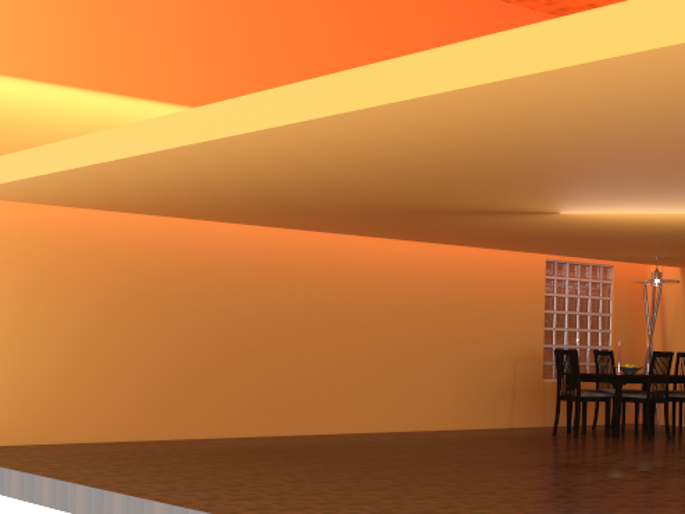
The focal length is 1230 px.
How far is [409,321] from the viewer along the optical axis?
447 inches

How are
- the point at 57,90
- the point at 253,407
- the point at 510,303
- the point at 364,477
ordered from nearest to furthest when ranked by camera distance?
the point at 364,477
the point at 57,90
the point at 253,407
the point at 510,303

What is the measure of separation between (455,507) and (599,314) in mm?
7465

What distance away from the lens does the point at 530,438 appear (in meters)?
10.8

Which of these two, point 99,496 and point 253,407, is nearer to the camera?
point 99,496

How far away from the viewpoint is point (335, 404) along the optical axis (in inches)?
424

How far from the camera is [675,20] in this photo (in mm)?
3742

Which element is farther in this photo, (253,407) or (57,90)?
(253,407)

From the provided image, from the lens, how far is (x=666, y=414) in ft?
36.5

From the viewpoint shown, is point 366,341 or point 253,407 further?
point 366,341

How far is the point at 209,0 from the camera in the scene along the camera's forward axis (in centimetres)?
1016

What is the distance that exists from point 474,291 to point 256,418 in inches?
109

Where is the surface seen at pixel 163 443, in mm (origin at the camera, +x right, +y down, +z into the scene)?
(-1367, 1426, 9372)

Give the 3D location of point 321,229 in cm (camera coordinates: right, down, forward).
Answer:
(-17, -21, 1004)

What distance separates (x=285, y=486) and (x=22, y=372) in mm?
3097

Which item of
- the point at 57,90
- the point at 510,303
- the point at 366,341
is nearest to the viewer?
the point at 57,90

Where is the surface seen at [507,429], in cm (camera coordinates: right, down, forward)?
(161, 168, 1185)

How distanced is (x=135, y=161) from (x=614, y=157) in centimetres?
246

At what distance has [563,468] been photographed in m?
8.05

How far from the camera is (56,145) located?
7.04m

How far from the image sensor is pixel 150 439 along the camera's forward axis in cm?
964

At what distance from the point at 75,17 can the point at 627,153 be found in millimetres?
5090

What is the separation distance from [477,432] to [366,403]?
1151 mm
